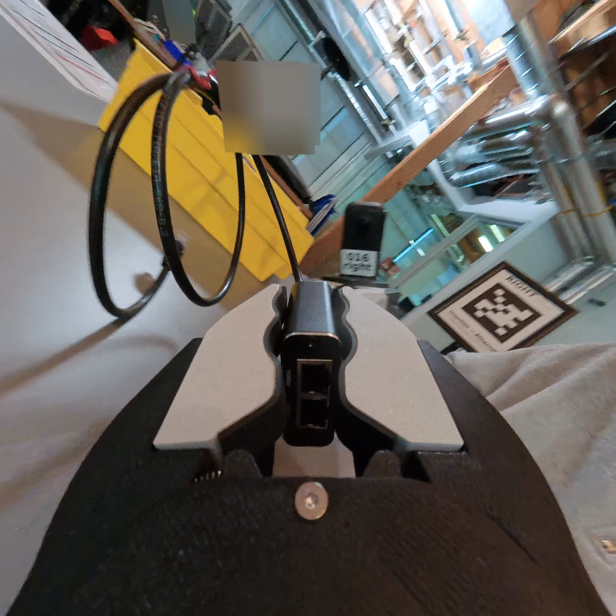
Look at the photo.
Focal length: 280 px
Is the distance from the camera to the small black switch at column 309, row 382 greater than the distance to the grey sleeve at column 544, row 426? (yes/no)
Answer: No
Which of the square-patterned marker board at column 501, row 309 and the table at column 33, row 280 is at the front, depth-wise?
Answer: The table.
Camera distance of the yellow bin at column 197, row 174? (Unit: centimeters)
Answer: I'd estimate 35.7 cm.
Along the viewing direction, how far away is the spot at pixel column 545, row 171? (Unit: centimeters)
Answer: Close to 228.5 cm.
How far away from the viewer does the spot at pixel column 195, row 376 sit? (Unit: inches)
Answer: Maybe 3.2 in.
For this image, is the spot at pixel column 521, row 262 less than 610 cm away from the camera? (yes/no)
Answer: Yes
